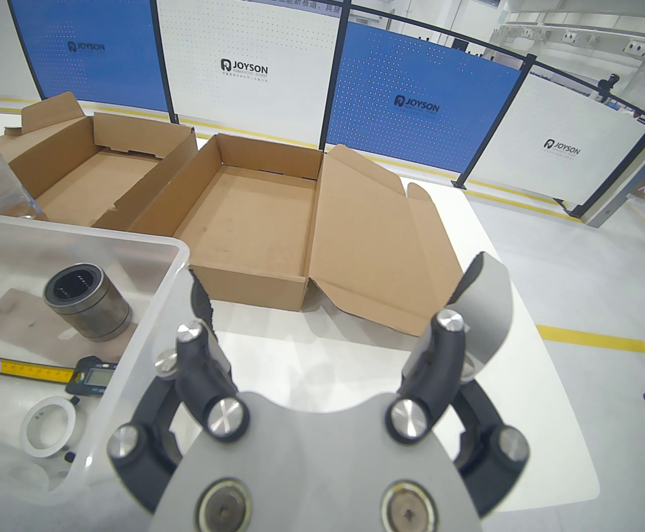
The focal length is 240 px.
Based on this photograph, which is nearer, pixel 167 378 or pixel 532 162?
pixel 167 378

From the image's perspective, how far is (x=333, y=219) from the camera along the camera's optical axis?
34.7 centimetres

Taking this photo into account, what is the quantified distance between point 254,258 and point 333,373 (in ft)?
0.622

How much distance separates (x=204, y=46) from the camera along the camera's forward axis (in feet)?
6.114

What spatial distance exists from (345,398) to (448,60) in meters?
2.417

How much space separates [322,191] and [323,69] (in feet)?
6.844

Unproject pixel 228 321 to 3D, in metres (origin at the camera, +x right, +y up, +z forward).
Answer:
(-0.111, -0.078, 0.286)

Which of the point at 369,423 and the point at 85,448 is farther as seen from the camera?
the point at 85,448

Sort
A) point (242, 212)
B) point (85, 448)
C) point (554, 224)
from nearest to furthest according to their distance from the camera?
point (85, 448)
point (242, 212)
point (554, 224)

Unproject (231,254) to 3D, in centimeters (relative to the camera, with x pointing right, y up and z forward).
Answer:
(-13.0, 0.1, 35.0)

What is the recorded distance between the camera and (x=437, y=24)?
2.012m

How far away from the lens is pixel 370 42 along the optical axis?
68.92 inches

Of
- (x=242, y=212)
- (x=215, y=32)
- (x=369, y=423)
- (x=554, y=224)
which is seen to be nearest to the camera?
(x=369, y=423)

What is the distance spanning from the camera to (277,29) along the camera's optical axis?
5.751ft

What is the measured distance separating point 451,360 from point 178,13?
9.071 ft

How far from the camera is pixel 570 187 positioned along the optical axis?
7.491 feet

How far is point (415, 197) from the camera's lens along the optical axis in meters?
0.529

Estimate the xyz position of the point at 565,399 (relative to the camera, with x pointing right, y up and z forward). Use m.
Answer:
(0.313, -0.185, 0.282)

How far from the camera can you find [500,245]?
1.799 m

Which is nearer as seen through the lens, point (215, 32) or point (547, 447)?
point (547, 447)

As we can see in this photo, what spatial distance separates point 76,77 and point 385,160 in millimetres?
3128

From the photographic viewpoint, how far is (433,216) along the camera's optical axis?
19.61 inches

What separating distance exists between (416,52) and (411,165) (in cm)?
94.6
